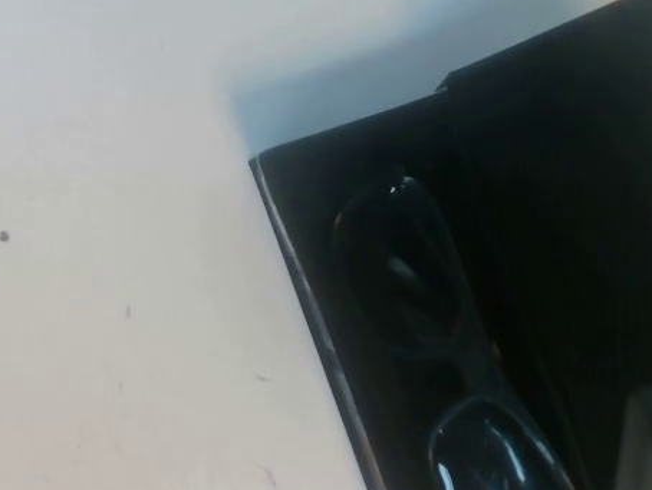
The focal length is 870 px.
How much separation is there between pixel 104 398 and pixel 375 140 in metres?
0.126

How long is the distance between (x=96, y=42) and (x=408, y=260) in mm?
138

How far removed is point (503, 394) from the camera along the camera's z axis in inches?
11.00

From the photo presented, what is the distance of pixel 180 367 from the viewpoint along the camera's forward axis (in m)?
0.298

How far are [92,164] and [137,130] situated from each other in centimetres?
2.0

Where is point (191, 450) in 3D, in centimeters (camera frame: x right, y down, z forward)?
(-4.6, 7.0, 29.5)

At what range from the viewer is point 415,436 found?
27.7 cm

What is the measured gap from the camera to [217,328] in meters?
0.301

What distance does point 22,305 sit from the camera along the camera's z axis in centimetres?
30.3

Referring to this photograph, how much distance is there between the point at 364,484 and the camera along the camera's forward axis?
0.297 m

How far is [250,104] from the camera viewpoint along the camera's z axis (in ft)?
1.057

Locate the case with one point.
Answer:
(598, 174)

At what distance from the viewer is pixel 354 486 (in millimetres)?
297

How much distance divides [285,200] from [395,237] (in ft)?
0.123

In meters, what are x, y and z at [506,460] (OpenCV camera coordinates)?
(0.058, 0.070, 0.278)
